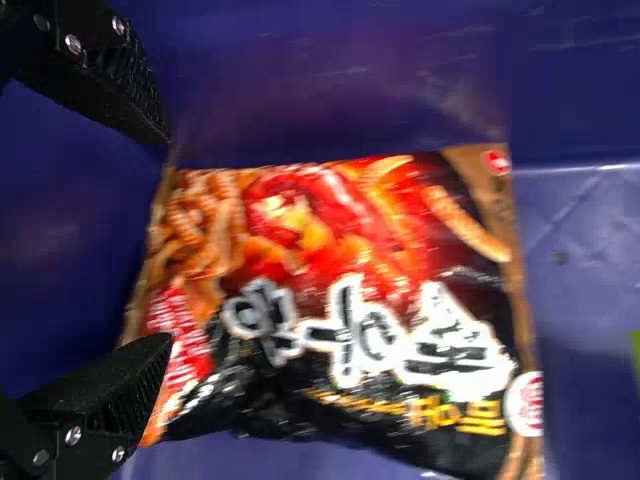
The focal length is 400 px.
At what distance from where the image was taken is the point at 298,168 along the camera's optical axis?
0.21 meters

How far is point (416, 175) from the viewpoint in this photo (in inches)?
7.70

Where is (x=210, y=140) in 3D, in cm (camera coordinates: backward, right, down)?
(-22.6, -6.6, -5.6)

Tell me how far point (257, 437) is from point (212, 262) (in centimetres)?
9.0

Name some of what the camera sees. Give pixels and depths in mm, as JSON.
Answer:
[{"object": "snack bag", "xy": [341, 311], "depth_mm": 181}]

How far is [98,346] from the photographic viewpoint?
20.3 centimetres

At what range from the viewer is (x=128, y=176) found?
0.22 metres

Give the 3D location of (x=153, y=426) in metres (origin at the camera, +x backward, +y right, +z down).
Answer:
(-0.181, -0.079, 0.088)

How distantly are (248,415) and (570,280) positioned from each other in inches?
6.92

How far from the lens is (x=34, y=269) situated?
0.17 meters

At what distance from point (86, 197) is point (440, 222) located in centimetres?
17.4

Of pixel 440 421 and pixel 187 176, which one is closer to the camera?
pixel 440 421

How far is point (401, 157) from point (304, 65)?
65mm

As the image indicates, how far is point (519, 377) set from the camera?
0.17 m

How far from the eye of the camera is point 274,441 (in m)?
0.21

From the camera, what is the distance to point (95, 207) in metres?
0.20
